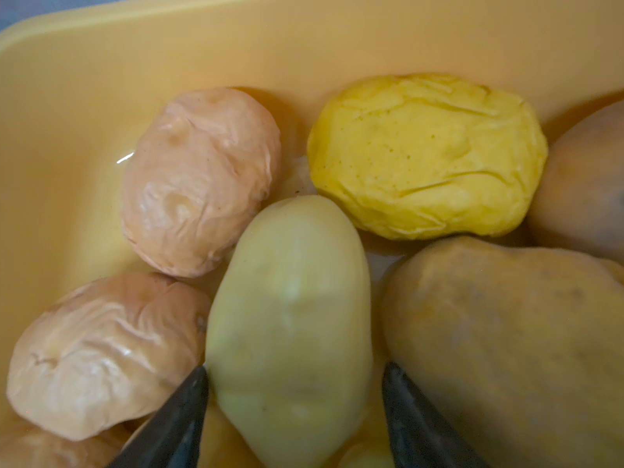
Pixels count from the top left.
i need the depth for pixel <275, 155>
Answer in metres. Approximately 0.109 m.
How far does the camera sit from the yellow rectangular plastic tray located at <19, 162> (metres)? Approximately 0.112 m.
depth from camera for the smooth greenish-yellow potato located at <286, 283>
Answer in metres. Approximately 0.080 m.
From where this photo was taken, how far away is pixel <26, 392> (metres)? Approximately 0.092 m.
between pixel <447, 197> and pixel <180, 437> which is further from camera Pixel <447, 197>.
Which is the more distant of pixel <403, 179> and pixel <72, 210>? Pixel <72, 210>.
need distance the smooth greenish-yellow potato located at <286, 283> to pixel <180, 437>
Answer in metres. Approximately 0.048 m.
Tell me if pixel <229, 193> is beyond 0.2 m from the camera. No.
